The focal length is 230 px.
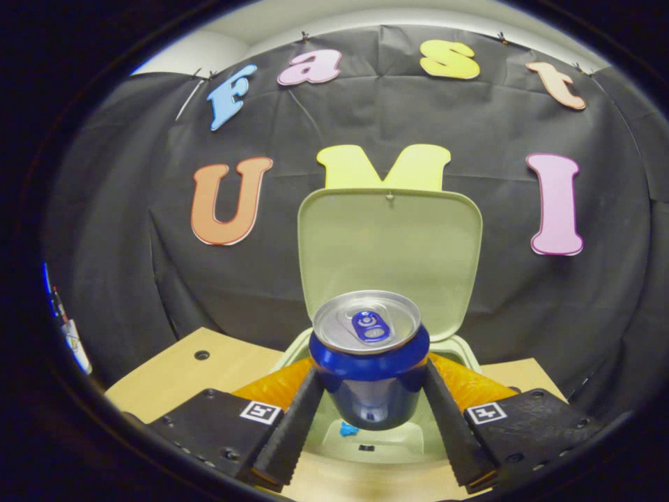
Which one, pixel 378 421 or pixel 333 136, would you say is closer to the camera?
pixel 378 421

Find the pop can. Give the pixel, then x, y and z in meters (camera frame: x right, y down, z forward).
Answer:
(369,366), at (0.014, 0.061, 0.090)

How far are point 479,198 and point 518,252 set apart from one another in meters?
0.18

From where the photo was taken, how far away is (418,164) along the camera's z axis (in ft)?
1.58

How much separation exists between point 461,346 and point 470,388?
17.0 centimetres

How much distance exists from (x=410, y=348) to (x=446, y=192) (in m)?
0.16

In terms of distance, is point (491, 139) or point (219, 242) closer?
point (491, 139)

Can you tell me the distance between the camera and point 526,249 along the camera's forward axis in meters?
0.38

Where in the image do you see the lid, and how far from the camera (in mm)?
(389, 254), 214 mm

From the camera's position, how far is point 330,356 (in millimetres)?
100

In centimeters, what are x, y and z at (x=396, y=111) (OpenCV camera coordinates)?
(14.5, -43.8, 48.3)

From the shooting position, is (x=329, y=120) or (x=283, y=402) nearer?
(x=283, y=402)

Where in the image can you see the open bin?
(381, 439)

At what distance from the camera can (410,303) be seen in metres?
0.11

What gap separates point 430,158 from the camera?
0.47 metres

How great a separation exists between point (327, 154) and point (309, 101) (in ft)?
0.81

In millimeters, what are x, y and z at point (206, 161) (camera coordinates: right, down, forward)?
(-479, -360, 642)

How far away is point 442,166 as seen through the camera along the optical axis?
463 millimetres

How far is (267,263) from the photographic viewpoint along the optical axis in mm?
610

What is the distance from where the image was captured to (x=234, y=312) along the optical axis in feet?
2.16
